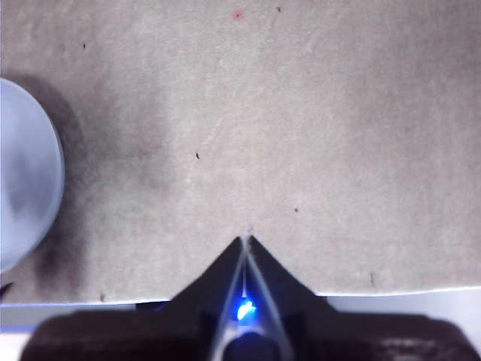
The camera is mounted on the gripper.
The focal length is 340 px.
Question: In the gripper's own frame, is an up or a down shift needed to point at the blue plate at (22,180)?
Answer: down

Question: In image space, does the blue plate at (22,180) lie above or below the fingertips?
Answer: above

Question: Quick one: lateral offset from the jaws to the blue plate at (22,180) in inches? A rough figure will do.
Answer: left 9

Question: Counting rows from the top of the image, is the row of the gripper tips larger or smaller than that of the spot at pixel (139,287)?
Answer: smaller

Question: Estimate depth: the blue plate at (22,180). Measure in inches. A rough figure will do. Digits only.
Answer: 14

